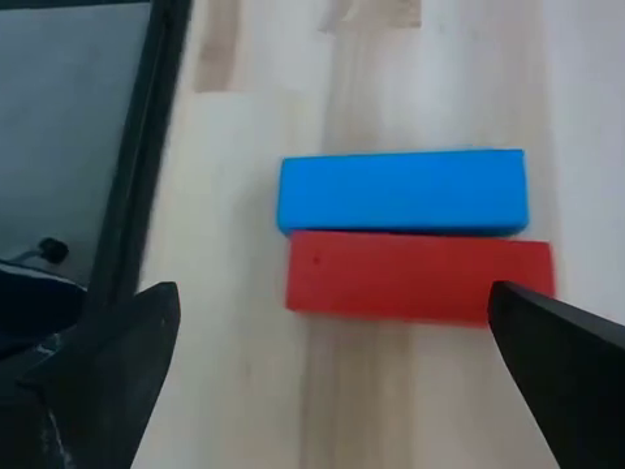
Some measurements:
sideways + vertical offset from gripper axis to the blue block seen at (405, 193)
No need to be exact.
The sideways and vertical offset from the gripper's axis to the blue block seen at (405, 193) is 2 centimetres to the right and 2 centimetres up.
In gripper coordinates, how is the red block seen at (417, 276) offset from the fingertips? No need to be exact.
2 centimetres to the right; 0 centimetres up; 1 centimetre forward.
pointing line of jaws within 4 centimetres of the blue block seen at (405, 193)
Yes.
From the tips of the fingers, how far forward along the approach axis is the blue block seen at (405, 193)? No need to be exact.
Approximately 3 centimetres.
